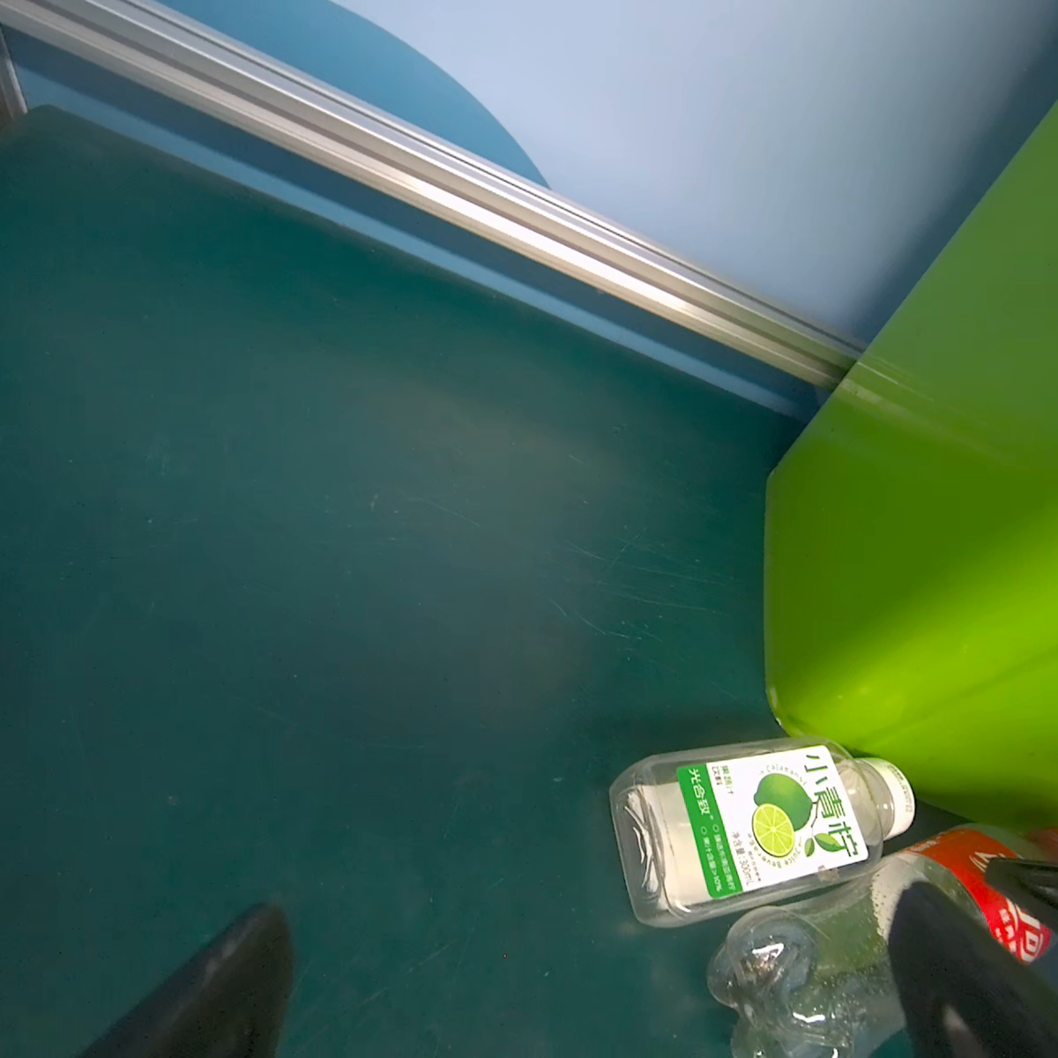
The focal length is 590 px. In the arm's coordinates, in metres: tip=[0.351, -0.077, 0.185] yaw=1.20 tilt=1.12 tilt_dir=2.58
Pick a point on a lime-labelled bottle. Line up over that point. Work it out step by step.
Lime-labelled bottle: at (748, 824)
Where the gripper would land: (409, 975)
Error right in the picture ≈ 0.132 m
Error up in the picture ≈ 0.051 m
Picture right, in the arm's axes = (cos(yaw), sin(yaw)) = (cos(1.20), sin(1.20)) = (0.362, 0.932)
Picture up, in the arm's axes = (-sin(yaw), cos(yaw)) = (-0.932, 0.362)
Move = error right × picture right + error up × picture up = 0.132 × (0.362, 0.932) + 0.051 × (-0.932, 0.362) = (0.000, 0.141) m
New position = tip + move = (0.351, -0.077) + (0.000, 0.141) = (0.351, 0.064) m
Length of the move = √(0.000² + 0.141²) = 0.141 m
Lined up before moving (within 0.02 m)? 0.141 ≥ 0.02, so no
